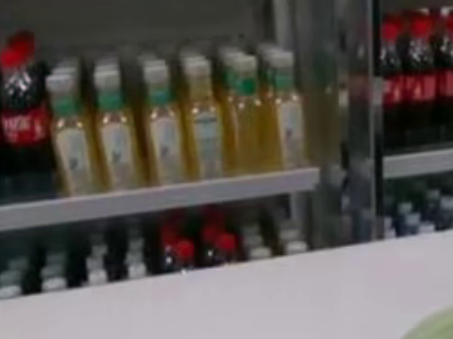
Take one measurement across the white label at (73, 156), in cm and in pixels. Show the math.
Actual size ≈ 10.5 cm
Edges: (69, 128), (79, 193)
Apparent size = √((79 − 69)² + (193 − 128)²) = 66 px
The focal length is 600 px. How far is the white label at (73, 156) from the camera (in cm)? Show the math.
Depth = focal length × actual size / apparent size = 600 × 10.5 / 66 = 95.5 cm
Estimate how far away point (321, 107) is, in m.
1.005
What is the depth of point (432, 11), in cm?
131.3
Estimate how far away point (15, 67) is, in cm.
91.6
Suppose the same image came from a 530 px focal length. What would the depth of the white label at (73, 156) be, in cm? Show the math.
Depth = focal length × actual size / apparent size = 530 × 10.5 / 66 = 84.3 cm
